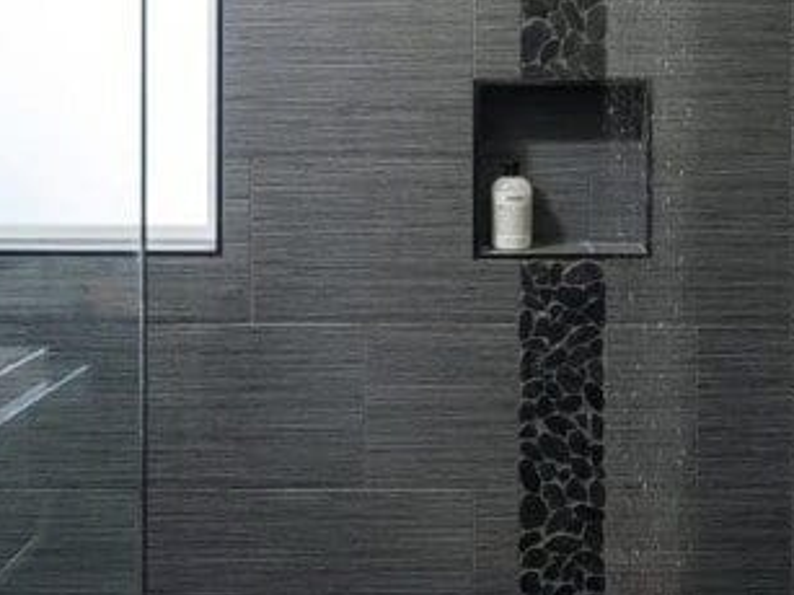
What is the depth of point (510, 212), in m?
2.72
